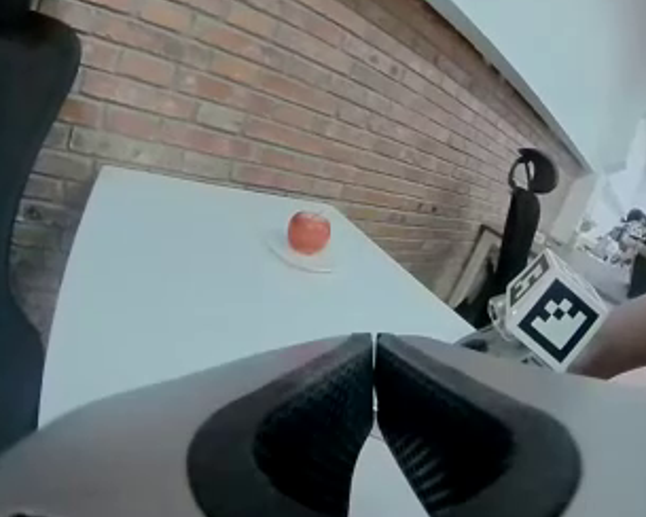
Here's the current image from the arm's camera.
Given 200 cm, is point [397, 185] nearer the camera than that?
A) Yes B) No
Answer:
A
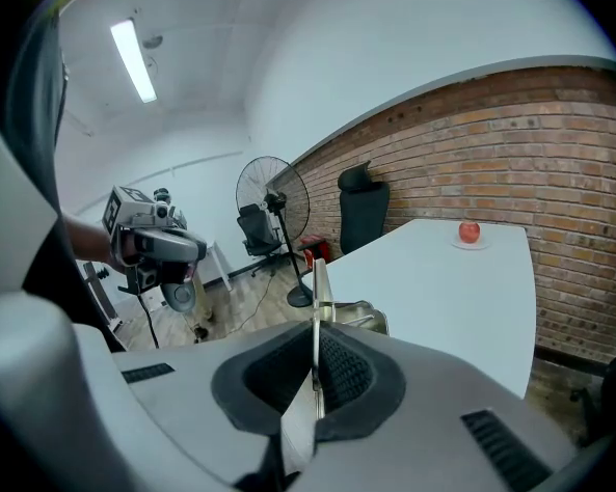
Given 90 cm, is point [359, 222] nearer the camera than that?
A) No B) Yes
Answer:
A
